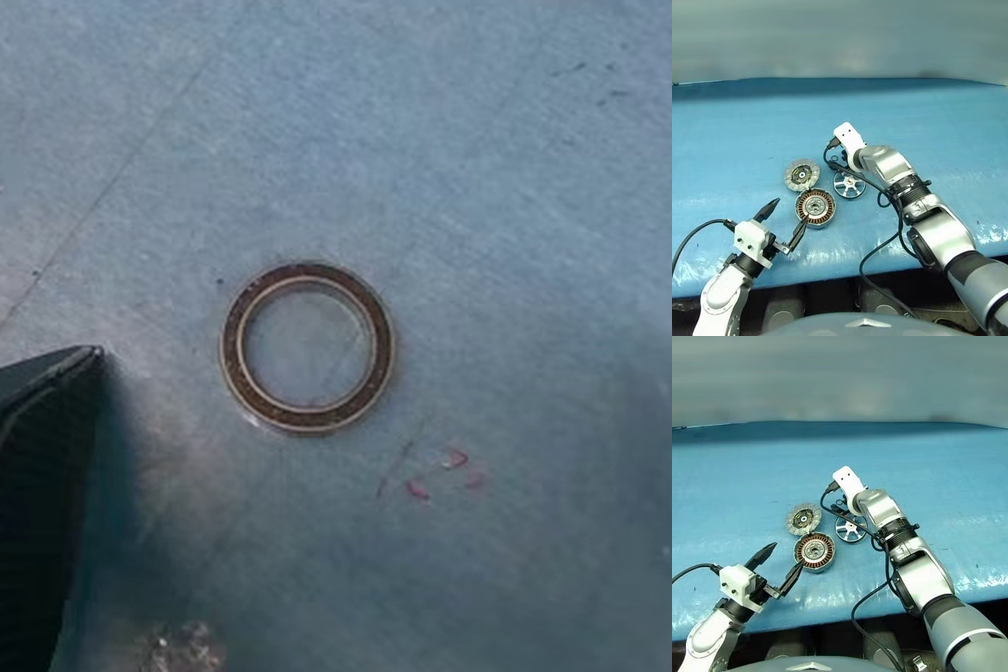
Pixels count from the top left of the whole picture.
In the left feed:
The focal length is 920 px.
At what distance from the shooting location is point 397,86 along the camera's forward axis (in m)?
0.124

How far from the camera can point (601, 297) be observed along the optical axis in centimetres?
12.0

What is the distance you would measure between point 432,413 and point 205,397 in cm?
2.7

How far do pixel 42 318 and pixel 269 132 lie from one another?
0.123ft

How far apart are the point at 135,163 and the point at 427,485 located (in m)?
0.054

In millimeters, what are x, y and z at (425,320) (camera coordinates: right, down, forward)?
(11, -2, 114)

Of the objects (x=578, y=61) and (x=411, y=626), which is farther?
(x=578, y=61)

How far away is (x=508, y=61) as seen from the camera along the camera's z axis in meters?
0.128

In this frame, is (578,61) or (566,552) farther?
(578,61)

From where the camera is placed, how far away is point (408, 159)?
0.121 m

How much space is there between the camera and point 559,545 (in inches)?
4.27

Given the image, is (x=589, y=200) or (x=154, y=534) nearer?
(x=154, y=534)

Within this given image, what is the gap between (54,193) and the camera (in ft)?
0.370

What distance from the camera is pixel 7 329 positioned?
0.108 meters

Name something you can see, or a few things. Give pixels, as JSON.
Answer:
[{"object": "small thin metal ring", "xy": [307, 348]}]

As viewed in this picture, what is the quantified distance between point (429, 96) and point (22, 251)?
5.8cm

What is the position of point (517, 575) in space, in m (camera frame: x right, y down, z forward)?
(0.021, 0.027, 0.107)

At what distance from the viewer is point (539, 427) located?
0.112 meters
